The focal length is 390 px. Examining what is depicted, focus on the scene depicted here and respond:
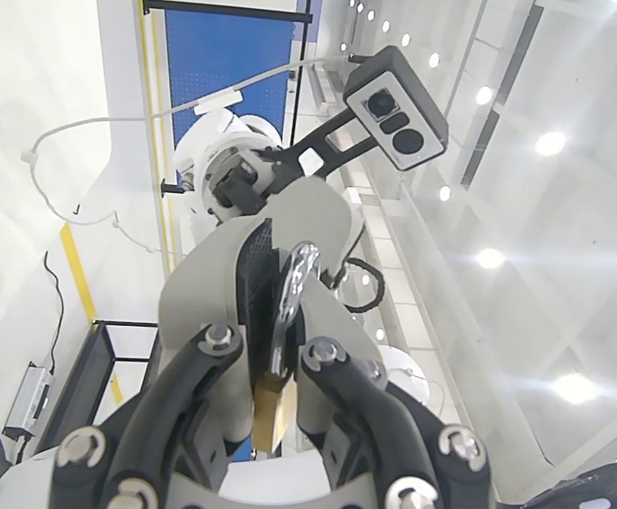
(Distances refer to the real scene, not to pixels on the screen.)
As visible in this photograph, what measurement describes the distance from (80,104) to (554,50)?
7227mm

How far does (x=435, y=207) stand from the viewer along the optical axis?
26.242ft

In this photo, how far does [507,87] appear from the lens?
22.076 ft

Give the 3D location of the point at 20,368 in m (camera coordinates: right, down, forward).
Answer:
(-1.187, 0.471, 1.487)

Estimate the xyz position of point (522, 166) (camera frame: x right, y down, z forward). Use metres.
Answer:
(3.453, -1.419, 6.401)

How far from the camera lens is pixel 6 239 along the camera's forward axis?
35.1cm

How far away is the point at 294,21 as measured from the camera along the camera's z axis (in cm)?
277.7

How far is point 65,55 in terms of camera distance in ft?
1.404

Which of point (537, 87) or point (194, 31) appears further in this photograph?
point (537, 87)

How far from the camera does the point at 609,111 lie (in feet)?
17.247

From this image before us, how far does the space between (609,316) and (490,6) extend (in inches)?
211.66

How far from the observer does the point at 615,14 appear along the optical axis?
4.984 meters

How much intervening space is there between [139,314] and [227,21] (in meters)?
2.365

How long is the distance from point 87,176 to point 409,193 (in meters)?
8.428

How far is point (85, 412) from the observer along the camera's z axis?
2021 mm

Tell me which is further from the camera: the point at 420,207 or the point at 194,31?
the point at 420,207

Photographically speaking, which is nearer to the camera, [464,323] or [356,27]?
[464,323]
